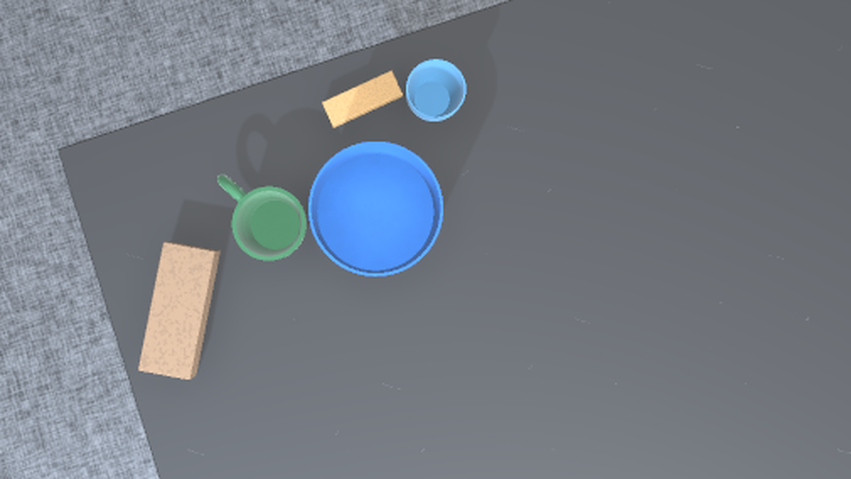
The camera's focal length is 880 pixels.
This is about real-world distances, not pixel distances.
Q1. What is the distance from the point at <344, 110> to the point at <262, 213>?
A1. 13.4 centimetres

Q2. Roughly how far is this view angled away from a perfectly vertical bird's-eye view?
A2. 3°

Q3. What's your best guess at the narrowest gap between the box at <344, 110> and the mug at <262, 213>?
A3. 8.2 centimetres

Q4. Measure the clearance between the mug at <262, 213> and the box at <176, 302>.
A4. 2.8 centimetres

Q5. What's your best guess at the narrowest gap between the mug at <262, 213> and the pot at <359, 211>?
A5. 0.6 centimetres

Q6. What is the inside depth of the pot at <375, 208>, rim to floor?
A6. 8.6 centimetres

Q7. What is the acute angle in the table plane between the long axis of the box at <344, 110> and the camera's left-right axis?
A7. 25°

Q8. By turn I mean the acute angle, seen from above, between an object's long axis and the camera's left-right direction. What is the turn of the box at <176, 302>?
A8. 80°

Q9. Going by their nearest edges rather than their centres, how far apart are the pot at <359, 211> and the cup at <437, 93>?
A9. 3.9 centimetres

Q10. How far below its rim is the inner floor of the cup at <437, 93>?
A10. 5.8 centimetres

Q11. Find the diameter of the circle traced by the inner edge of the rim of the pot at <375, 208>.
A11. 11.8 centimetres

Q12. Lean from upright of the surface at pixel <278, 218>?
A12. 90°

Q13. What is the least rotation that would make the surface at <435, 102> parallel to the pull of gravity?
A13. 89°

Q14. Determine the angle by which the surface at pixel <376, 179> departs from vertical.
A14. 90°

